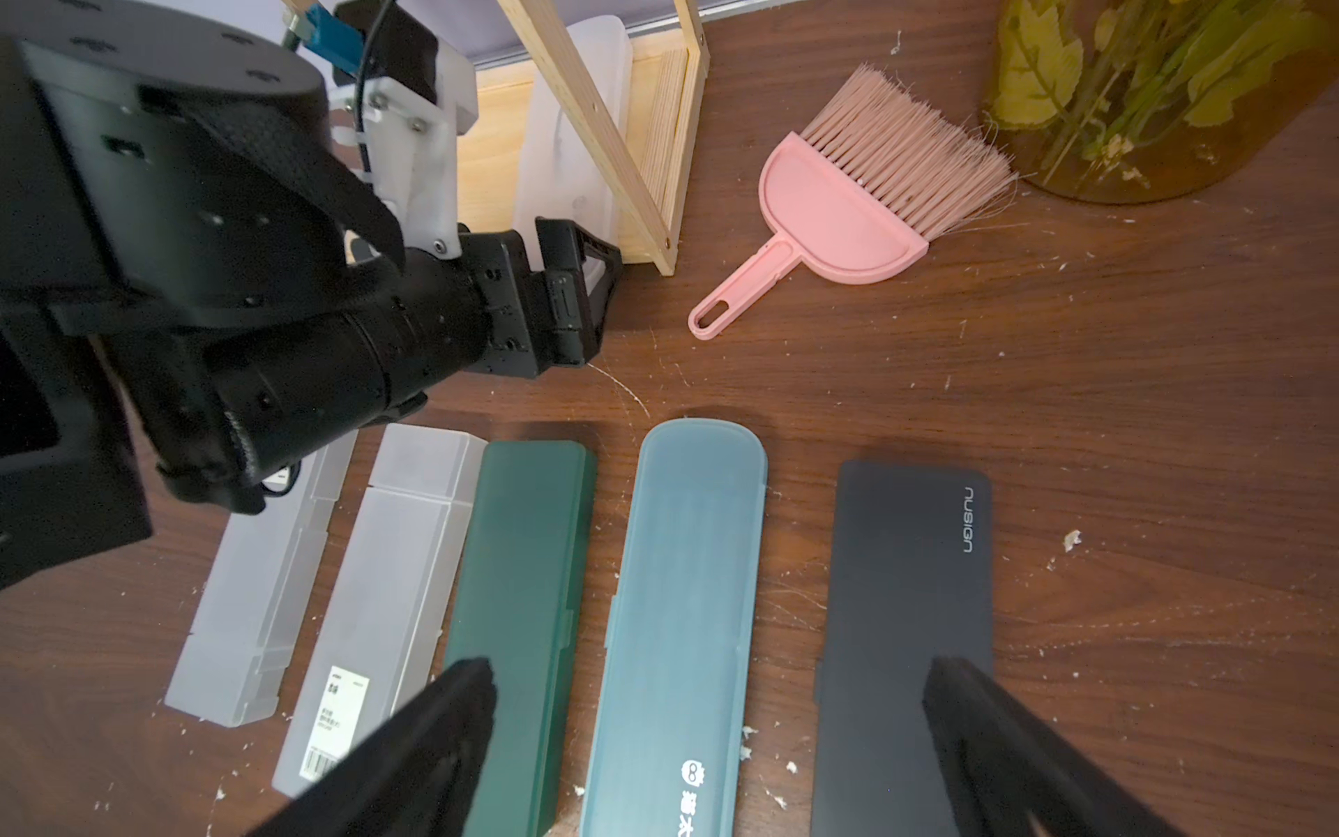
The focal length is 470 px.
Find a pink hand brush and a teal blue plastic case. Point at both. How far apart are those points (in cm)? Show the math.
Pink hand brush: pixel (867, 187), depth ≈ 29.9 cm
Teal blue plastic case: pixel (662, 777), depth ≈ 22.7 cm
Offset across the image ≈ 32.5 cm
Depth offset = 29.9 - 22.7 = 7.2 cm
Straight-line distance = √(offset across the image² + depth offset²) = √(32.5² + 7.2²) = 33.3 cm
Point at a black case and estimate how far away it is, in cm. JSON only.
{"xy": [909, 588], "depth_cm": 21.5}
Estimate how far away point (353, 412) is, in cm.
18.5
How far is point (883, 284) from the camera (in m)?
0.284
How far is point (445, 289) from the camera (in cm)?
21.9
